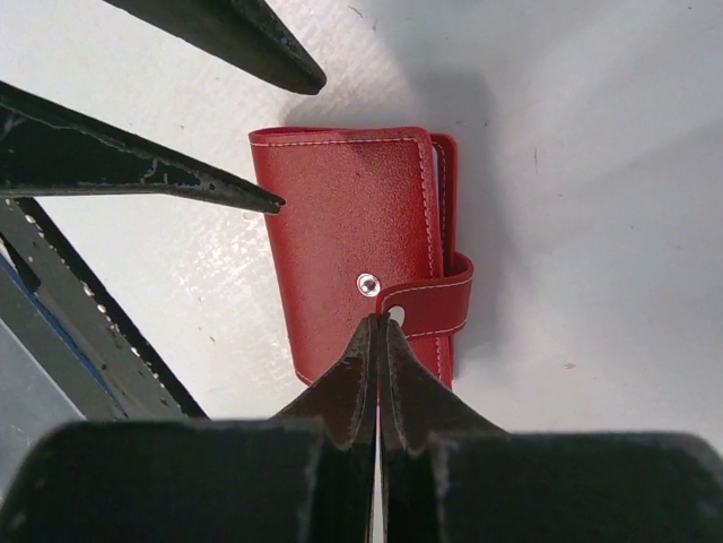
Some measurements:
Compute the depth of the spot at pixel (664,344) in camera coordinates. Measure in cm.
15.5 centimeters

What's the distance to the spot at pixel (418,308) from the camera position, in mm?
152 millimeters

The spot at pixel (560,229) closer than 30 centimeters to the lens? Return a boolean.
true

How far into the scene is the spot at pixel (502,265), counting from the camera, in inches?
6.7 inches

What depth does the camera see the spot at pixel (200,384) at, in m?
0.296 meters

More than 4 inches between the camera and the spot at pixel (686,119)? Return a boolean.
true

